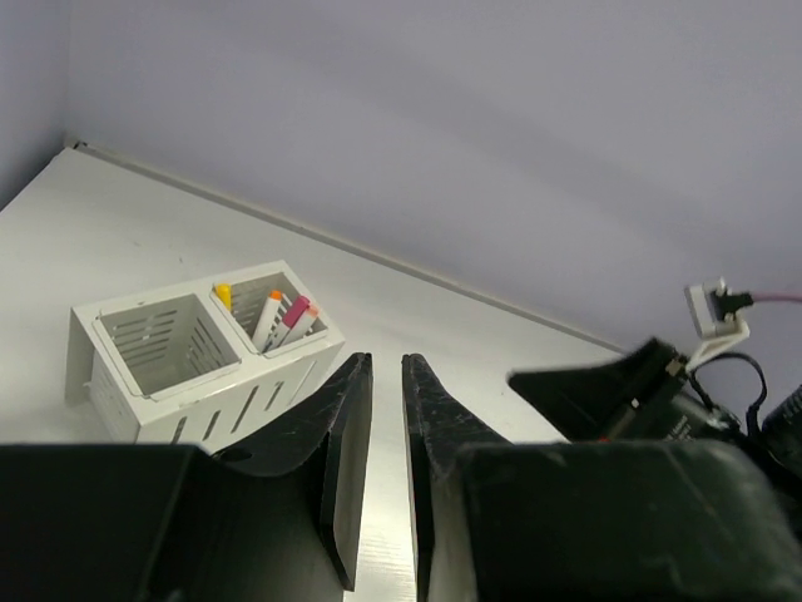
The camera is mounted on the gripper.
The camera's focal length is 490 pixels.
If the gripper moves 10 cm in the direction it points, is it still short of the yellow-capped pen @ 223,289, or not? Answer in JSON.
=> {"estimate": true}
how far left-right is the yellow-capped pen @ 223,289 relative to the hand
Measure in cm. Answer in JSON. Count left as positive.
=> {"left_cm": 14.6}
